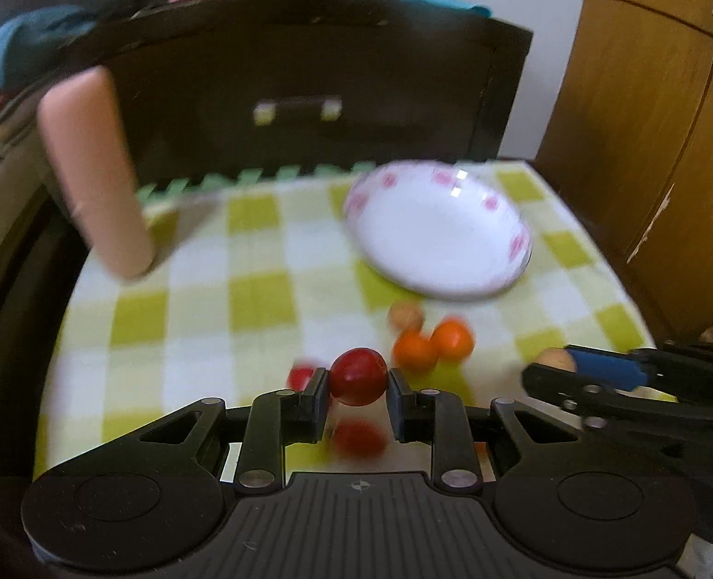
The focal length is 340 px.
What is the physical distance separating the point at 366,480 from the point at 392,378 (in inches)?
3.07

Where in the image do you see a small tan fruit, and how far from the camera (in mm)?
(407, 316), 259 mm

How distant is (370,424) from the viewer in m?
0.206

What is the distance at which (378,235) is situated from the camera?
325mm

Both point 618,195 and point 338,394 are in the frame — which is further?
point 618,195

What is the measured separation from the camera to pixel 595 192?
70.4 centimetres

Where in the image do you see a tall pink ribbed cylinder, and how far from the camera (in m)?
[96, 174], 0.190 m

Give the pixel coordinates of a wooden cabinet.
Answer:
(646,139)

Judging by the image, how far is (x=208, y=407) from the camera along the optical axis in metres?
0.091

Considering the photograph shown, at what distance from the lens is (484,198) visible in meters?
0.355

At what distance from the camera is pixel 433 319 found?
0.283m

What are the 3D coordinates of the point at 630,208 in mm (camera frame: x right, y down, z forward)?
(637, -195, 598)

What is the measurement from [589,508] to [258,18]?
403 millimetres

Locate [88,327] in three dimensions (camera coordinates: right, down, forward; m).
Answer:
(-0.241, 0.033, 0.238)

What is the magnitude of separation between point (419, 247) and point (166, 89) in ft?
1.061

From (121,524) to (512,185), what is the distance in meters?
0.485

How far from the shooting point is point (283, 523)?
48mm

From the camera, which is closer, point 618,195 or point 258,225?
point 258,225

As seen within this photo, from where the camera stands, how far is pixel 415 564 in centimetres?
3.9

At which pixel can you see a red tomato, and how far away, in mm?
(359,376), 144 mm
